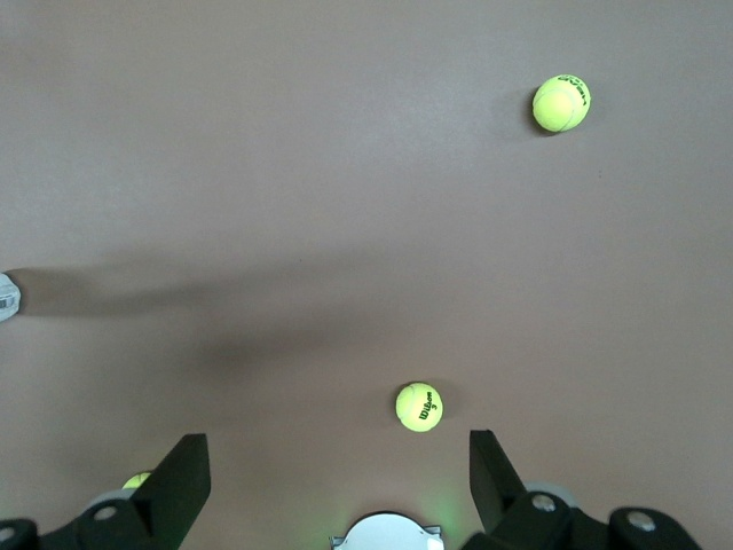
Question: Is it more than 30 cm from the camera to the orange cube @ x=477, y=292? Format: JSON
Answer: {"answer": null}

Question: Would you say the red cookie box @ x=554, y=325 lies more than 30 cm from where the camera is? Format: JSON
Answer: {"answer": null}

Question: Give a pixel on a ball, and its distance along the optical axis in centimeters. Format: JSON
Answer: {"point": [418, 407], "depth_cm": 62.6}

